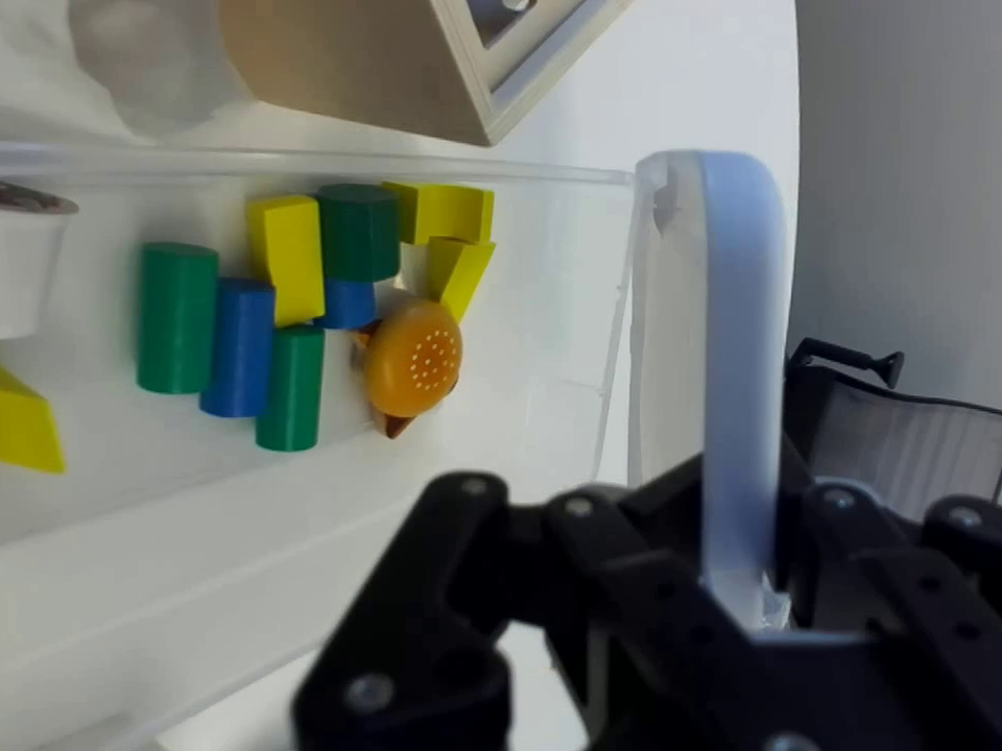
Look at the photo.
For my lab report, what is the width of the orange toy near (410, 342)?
Just about 6.9 cm.

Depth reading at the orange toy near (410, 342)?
Roughly 45.3 cm from the viewpoint.

